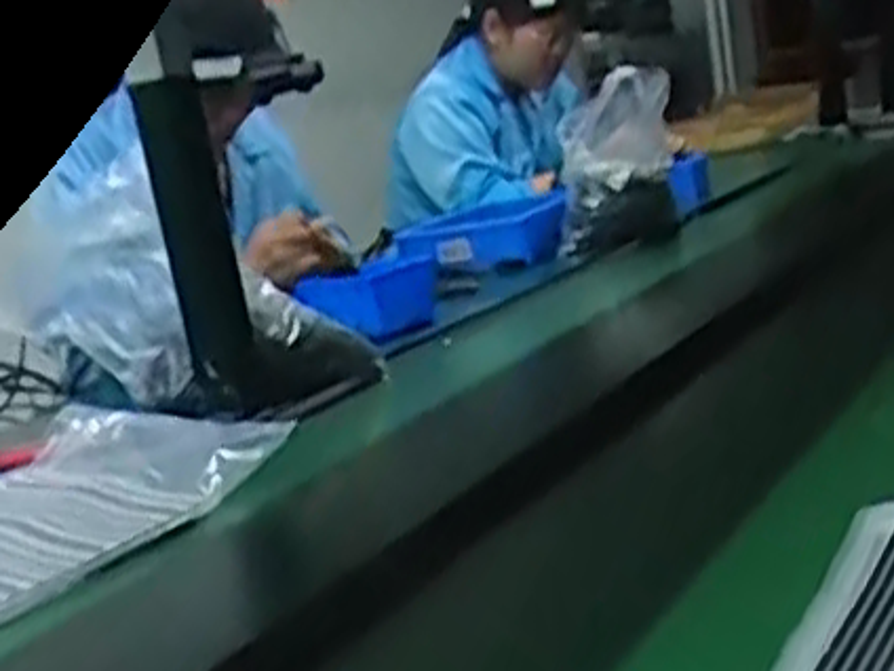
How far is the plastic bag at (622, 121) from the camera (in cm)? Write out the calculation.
Edges: (616, 67), (615, 191)
True size ≈ 16.9 cm
Size in pixels = √((616 − 615)² + (191 − 67)²) = 124 px
Focal length ≈ 1260 px
Distance from the camera = focal length × true size ÷ size in pixels = 1260 × 16.9 ÷ 124 = 171.7 cm
